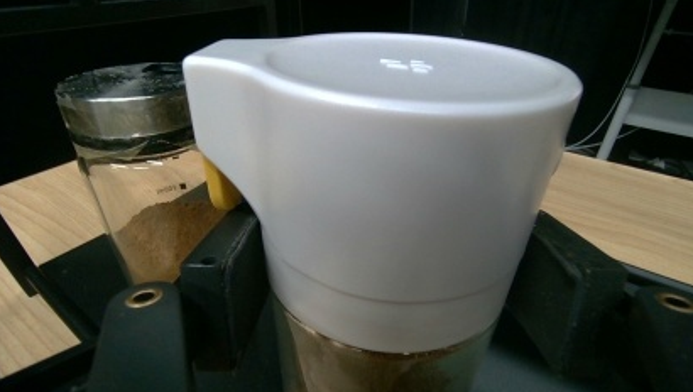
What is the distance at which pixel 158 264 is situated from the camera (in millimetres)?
141

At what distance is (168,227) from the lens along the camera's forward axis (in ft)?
0.44

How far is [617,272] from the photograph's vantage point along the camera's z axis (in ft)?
0.21

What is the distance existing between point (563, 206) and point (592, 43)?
169.1 cm

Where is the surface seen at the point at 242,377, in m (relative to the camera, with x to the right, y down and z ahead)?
(-0.037, 0.066, 0.132)

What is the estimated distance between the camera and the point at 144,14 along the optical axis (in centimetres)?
19.2

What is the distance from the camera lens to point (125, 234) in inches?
5.39

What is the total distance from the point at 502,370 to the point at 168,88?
15.8 cm

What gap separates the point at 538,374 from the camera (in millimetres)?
138

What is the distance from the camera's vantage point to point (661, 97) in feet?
4.35

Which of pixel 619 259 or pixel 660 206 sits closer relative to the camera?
pixel 619 259

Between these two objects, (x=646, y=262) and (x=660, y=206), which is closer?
(x=646, y=262)

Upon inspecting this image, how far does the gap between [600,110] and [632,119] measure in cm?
24.6

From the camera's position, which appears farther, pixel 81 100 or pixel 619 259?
pixel 619 259

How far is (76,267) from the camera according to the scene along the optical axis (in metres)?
0.19

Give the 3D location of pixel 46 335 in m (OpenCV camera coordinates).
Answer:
(-0.137, 0.064, 0.168)

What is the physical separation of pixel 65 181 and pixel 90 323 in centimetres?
17.7
